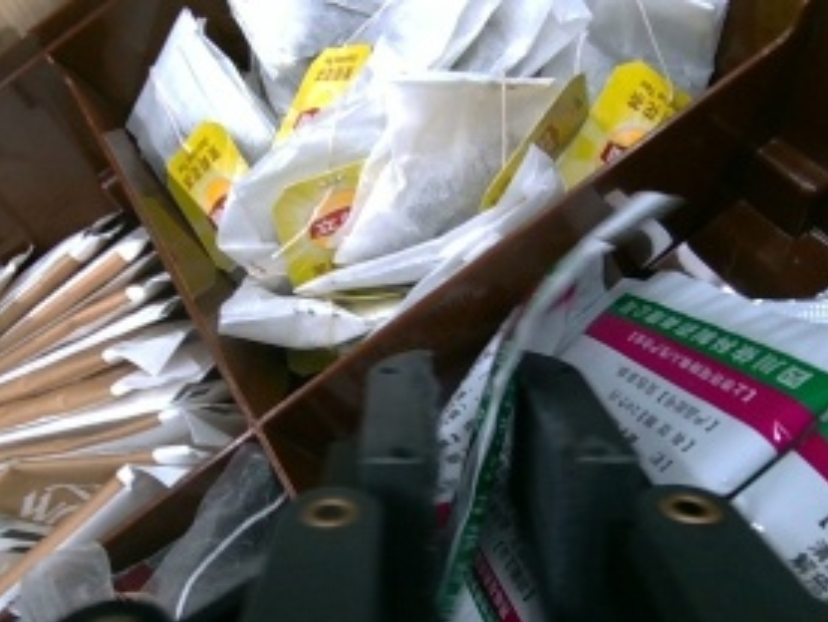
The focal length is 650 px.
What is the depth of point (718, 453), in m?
0.091
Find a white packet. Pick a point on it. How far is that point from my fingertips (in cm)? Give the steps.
Where the fingertips would meet: pixel (466, 396), depth ≈ 11.2 cm
White packet: pixel (440, 156), depth ≈ 13.3 cm
Forward = object depth - fingertip depth = 13.3 - 11.2 = 2.1 cm
Right of the fingertips ≈ -0.3 cm
Down from the fingertips ≈ -4.8 cm
Straight-line distance = sqrt(forward^2 + right^2 + down^2) = sqrt(2.1^2 + (-0.3)^2 + (-4.8)^2) = 5.2 cm
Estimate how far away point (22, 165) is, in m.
0.182
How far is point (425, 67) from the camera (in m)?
0.135
